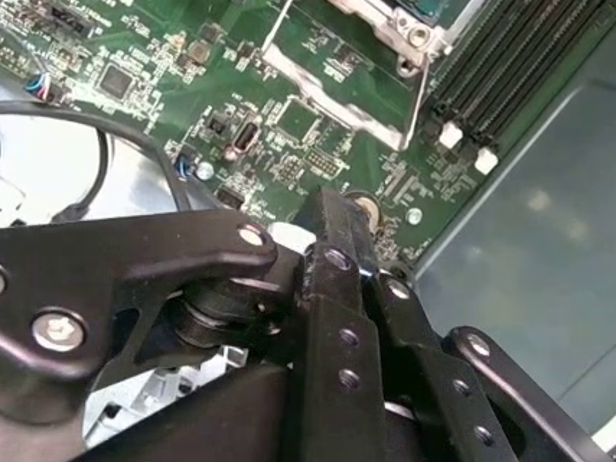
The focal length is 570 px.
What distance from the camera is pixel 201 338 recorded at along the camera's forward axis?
0.367 feet

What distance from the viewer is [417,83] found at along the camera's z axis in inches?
10.07

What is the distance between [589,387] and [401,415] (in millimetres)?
89

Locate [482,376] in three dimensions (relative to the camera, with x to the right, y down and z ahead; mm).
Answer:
(35, 29, 115)

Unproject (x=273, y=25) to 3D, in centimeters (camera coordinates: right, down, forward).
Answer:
(-1.5, -8.6, 24.2)

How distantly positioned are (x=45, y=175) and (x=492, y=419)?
24.7 cm

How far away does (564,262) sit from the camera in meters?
0.203

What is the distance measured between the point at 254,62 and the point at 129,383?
0.142 meters

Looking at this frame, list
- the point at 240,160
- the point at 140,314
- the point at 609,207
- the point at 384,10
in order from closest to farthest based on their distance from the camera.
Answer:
1. the point at 140,314
2. the point at 609,207
3. the point at 384,10
4. the point at 240,160

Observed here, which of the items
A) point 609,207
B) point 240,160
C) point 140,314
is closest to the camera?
point 140,314

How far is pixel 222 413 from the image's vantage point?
7.6 cm

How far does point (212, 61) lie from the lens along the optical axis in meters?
0.247

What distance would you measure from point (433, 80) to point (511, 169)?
2.15 inches

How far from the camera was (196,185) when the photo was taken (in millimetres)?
268

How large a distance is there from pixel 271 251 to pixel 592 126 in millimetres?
173

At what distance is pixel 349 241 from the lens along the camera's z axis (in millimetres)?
146

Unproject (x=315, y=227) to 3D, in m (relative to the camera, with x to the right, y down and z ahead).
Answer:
(0.002, -0.001, 0.152)

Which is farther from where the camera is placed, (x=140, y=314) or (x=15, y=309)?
(x=140, y=314)

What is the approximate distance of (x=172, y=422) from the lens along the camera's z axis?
71 millimetres

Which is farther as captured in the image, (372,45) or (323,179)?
(323,179)

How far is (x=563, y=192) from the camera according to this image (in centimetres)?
22.5

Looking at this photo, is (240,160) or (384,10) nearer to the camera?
(384,10)

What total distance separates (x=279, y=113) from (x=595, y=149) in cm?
13.0
